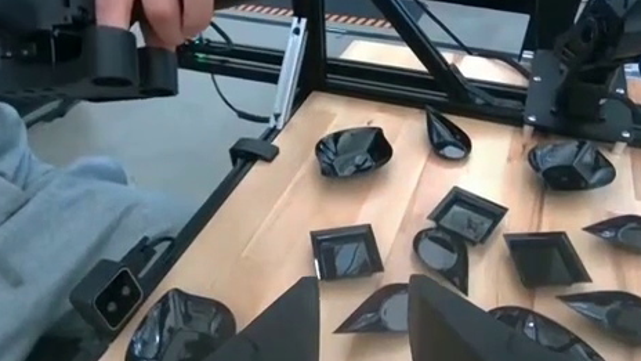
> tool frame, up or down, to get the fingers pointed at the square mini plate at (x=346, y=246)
down
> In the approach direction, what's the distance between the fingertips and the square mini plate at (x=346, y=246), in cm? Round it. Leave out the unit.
31
